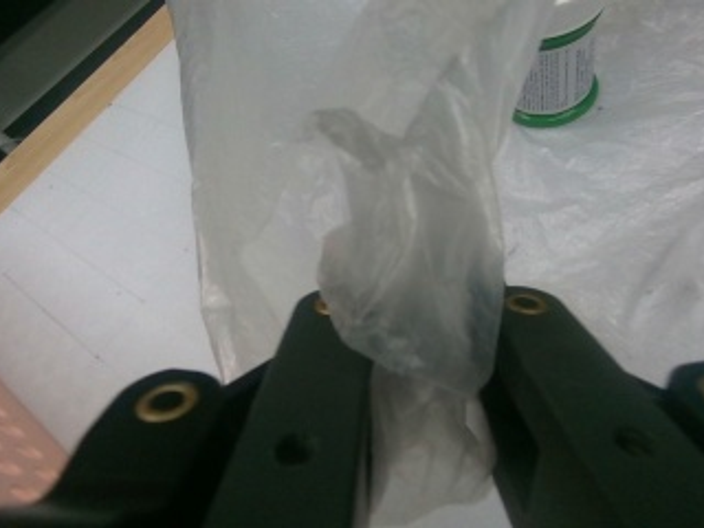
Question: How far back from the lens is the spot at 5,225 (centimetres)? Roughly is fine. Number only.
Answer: 29

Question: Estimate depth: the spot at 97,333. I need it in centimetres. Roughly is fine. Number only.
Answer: 22

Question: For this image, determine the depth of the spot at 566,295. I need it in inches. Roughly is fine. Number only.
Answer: 6

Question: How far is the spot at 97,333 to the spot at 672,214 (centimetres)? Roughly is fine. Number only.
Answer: 24

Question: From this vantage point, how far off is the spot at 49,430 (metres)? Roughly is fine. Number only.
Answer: 0.20

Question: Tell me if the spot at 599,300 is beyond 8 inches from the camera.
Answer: no

